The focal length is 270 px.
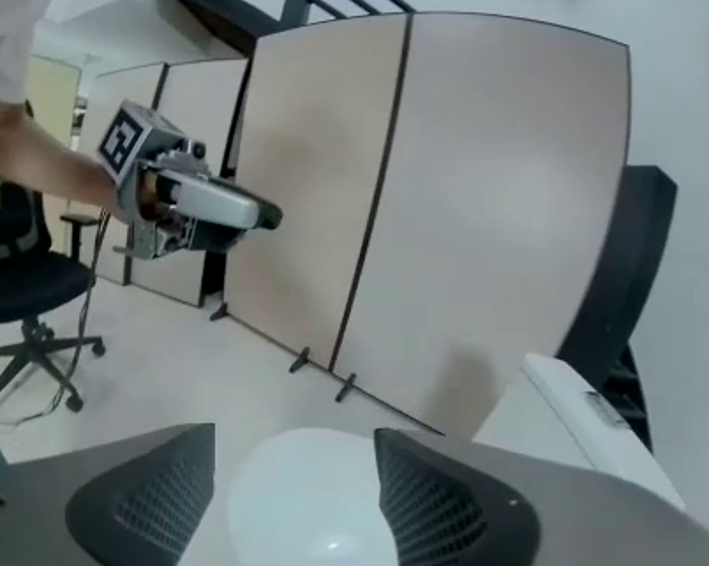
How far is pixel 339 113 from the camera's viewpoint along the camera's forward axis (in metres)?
1.123

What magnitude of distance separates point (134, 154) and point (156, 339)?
139.4 cm

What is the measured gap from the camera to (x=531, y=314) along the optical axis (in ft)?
3.107

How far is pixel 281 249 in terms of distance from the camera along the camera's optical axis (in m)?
1.382

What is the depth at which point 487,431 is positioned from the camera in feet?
1.593

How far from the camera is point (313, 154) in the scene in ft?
3.969

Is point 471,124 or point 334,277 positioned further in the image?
point 334,277

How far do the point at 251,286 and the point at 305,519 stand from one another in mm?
1339

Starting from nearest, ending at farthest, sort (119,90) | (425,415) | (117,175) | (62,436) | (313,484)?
(117,175), (313,484), (62,436), (425,415), (119,90)

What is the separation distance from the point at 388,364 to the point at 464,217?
0.712 m

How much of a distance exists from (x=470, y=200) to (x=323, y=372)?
3.542 feet

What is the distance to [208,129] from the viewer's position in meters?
1.449

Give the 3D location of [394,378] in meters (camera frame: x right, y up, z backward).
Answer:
(0.197, -0.446, -1.229)

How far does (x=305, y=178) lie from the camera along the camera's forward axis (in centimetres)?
125.0

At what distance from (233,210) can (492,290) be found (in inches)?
40.18

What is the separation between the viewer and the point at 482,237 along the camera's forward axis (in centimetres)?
99.0

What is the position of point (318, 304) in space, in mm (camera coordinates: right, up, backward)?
(-182, -108, -1344)

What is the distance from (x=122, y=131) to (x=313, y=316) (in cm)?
123.0

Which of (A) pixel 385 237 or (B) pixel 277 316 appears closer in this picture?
(A) pixel 385 237

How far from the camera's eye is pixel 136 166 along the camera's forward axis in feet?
0.602

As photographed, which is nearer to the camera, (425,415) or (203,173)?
(203,173)

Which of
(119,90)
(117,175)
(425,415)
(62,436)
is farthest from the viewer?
(119,90)

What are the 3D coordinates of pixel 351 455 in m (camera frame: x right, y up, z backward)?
(0.007, -0.367, -0.508)
